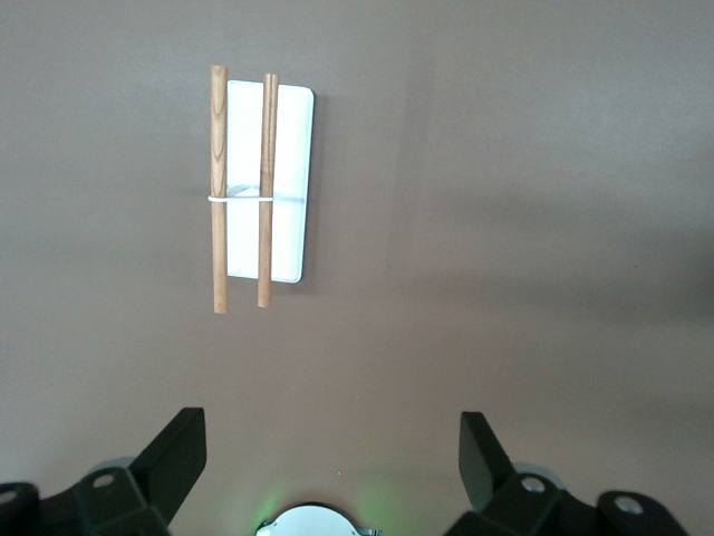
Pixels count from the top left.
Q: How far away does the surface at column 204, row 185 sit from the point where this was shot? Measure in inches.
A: 21.5 in.
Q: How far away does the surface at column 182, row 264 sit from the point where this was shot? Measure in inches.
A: 22.7 in.
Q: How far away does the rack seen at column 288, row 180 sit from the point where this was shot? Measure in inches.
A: 20.9 in.
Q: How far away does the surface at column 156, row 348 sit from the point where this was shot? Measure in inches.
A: 24.2 in.
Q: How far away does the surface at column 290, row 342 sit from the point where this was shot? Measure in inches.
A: 23.7 in.
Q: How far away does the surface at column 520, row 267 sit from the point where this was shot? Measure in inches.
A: 21.8 in.
